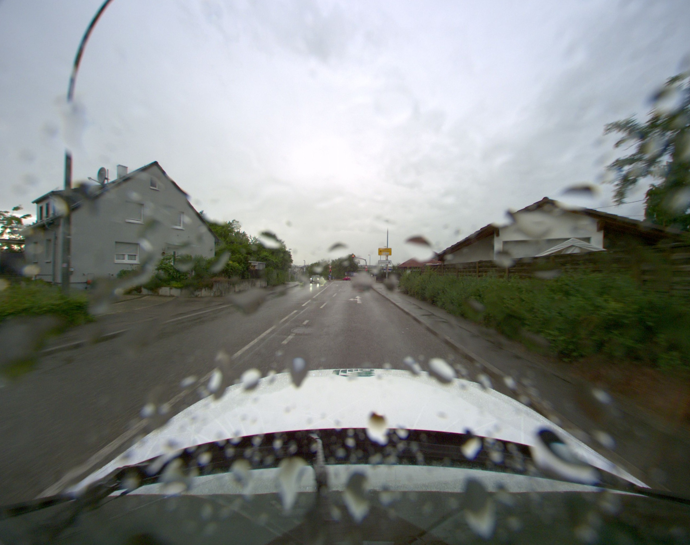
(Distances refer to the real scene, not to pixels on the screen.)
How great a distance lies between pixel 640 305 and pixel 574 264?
212 cm

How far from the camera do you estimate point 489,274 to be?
782cm

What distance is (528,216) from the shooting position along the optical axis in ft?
40.6

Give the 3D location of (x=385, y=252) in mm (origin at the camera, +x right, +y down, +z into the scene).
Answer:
(4404, -2187, 31708)

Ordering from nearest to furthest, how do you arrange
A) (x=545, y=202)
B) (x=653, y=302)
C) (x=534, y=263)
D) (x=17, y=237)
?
(x=653, y=302) → (x=534, y=263) → (x=545, y=202) → (x=17, y=237)

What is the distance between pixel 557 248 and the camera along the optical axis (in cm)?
791

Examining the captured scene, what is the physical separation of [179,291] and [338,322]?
1123cm

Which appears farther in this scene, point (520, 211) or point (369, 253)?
point (369, 253)

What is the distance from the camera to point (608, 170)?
389 centimetres

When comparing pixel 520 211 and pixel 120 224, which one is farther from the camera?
pixel 120 224

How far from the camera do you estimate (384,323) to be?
765 centimetres

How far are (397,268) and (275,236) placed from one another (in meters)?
25.8

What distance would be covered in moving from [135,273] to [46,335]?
10.5 meters

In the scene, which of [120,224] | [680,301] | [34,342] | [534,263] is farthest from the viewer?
[120,224]

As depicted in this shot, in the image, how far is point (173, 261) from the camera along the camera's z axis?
15.4 meters

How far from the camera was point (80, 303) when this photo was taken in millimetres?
7176

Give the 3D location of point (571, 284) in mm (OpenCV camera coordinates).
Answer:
(3812, 230, 4436)

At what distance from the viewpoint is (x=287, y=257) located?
3706 cm

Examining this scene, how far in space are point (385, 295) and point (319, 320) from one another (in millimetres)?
9271

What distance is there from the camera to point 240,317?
9.18 meters

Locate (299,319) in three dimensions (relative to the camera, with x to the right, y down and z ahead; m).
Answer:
(-1.67, 1.57, 8.52)

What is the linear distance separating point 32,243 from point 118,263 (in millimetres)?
8146

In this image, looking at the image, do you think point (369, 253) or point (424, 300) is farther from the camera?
point (369, 253)
